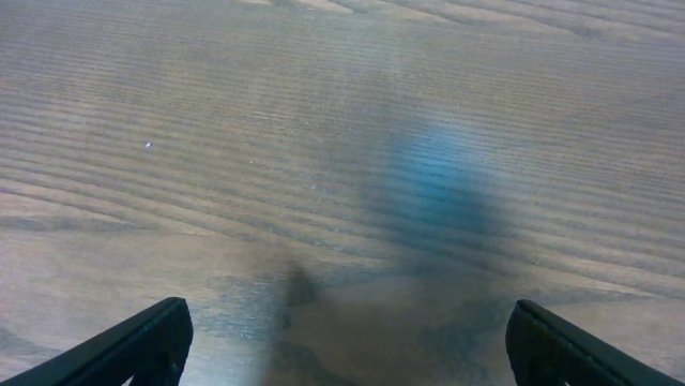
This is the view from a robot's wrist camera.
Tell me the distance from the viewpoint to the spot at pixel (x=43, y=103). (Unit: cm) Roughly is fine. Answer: about 22 cm
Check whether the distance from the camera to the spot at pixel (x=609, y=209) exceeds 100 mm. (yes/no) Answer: yes
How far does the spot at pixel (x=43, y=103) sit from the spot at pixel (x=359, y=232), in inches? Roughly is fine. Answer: about 9 in
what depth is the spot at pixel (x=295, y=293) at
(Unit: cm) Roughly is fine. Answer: about 17 cm
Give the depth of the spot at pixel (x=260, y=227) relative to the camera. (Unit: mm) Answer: about 183 mm
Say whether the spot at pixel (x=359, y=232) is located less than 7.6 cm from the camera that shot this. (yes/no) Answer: no
